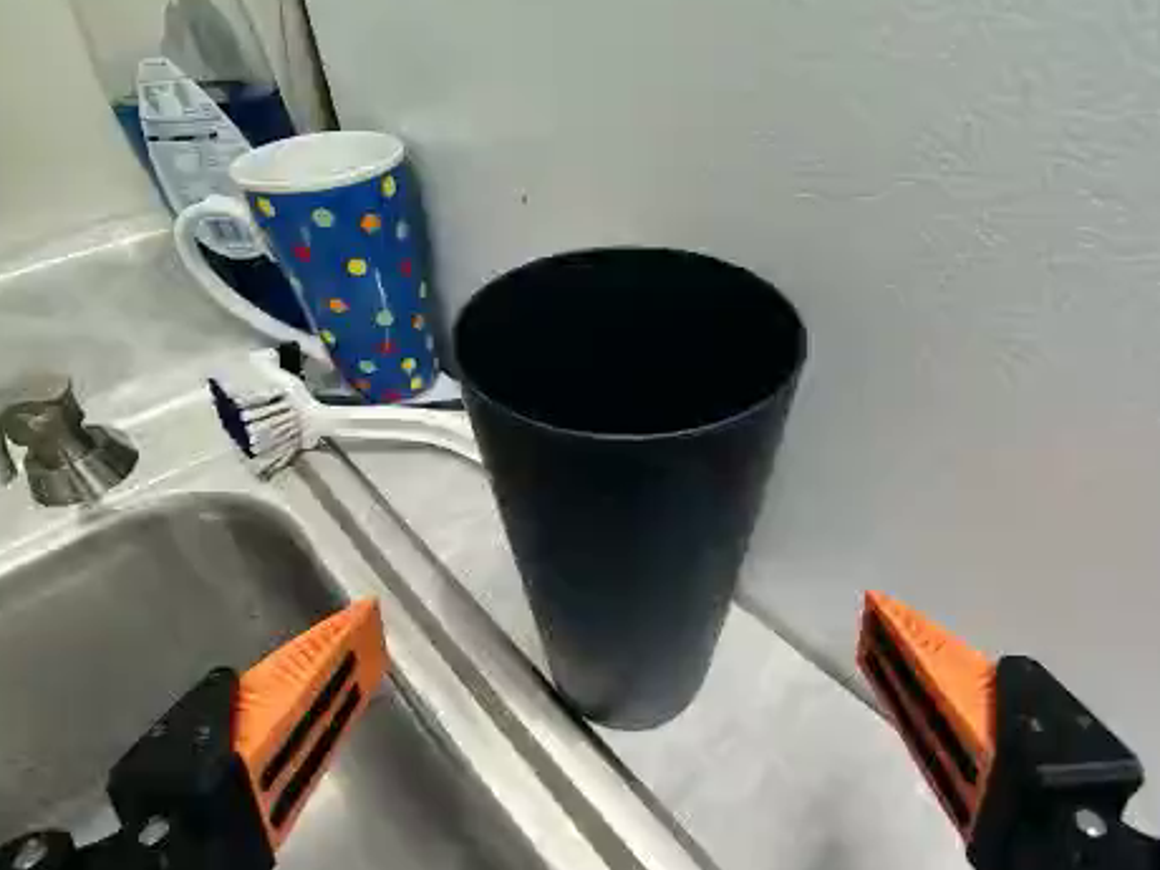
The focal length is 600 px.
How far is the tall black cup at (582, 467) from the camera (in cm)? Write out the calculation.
Physical size ≈ 7.5 cm
Edge pixels: (477, 435), (752, 519)
Size in pixels = √((752 − 477)² + (519 − 435)²) = 288 px
Depth = focal length × physical size / size in pixels = 600 × 7.5 / 288 = 15.6 cm
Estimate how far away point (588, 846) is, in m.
0.22
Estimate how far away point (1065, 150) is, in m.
0.12
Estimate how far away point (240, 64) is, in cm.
33.0
